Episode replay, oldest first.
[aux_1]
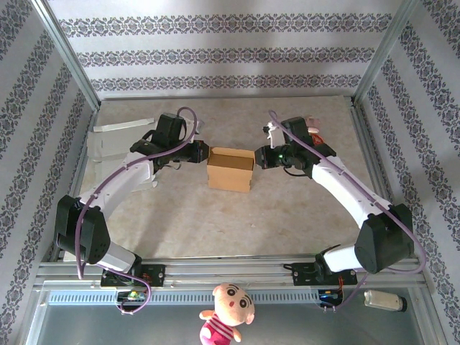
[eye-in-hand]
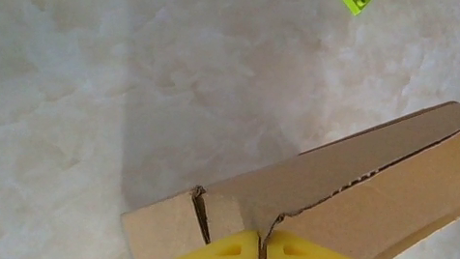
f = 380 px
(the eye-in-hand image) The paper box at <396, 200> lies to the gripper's right.
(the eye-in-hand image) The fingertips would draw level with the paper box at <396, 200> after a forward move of 2.2 in.
